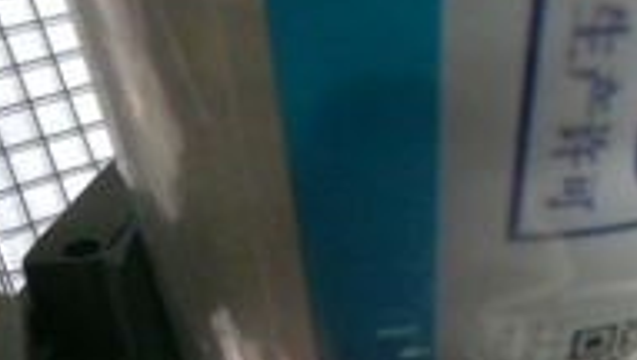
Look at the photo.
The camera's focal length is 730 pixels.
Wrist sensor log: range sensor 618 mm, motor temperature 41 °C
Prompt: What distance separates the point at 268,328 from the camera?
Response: 2.6 in

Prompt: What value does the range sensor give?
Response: The range sensor reads 618 mm.

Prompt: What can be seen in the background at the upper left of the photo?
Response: There is a bright white area crossed by a grid of dark lines.

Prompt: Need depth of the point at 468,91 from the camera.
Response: 1.9 in

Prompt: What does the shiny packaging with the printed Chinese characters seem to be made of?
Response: Clear, glossy plastic

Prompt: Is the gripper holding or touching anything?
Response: A dark part that may be the gripper's is right beside a shiny printed package and may be touching it, but it's not clear whether it is holding it.

